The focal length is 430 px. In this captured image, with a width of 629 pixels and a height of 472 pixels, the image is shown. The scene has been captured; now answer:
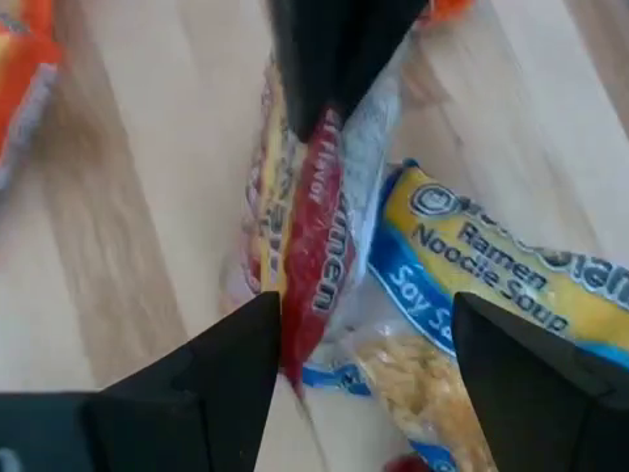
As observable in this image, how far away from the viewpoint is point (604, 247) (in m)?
0.218

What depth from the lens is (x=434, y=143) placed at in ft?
0.735

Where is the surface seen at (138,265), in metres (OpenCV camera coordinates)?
(-0.084, 0.014, 0.205)

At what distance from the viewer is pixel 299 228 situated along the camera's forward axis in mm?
103

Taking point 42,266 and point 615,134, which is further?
point 615,134

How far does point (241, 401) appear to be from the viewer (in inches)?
2.96

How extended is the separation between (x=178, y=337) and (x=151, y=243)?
0.155 ft

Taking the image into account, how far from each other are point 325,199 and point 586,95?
0.214 meters

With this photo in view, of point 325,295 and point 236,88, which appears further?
point 236,88

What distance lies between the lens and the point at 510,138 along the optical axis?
0.227 meters

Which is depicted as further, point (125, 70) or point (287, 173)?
point (125, 70)

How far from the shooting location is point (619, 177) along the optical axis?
0.741 feet

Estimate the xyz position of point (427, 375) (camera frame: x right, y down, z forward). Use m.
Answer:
(0.043, 0.053, 0.160)

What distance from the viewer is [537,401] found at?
6.8 centimetres

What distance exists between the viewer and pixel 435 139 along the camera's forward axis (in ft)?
0.737

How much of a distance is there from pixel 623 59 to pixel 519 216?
120mm

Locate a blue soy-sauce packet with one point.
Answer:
(520, 308)

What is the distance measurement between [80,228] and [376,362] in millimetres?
152
